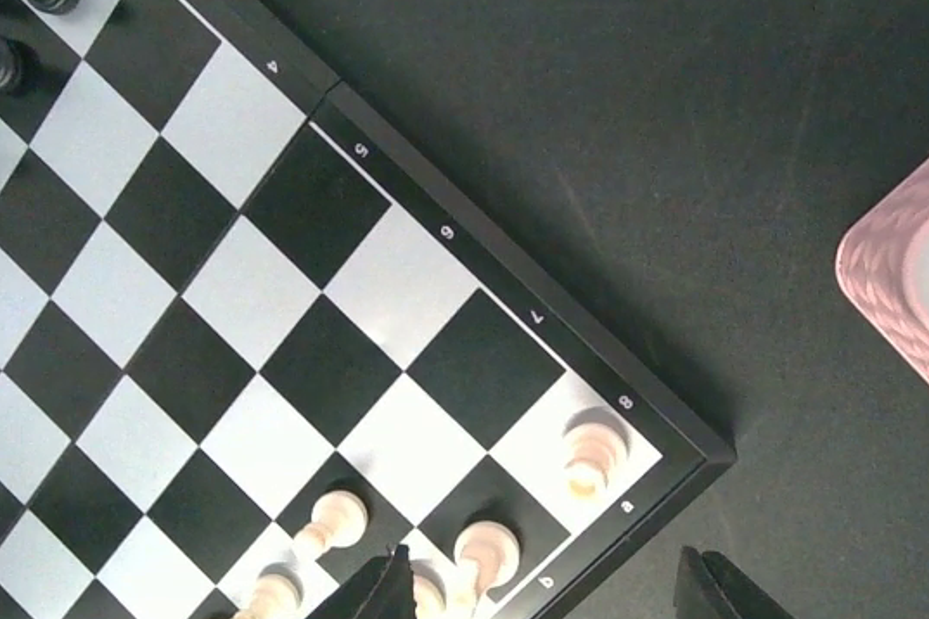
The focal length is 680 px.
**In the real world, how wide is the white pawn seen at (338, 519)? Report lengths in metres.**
0.014

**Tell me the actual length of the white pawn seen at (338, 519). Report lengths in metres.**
0.021

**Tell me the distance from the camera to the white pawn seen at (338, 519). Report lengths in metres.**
0.187

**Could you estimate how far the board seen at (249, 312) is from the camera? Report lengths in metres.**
0.190

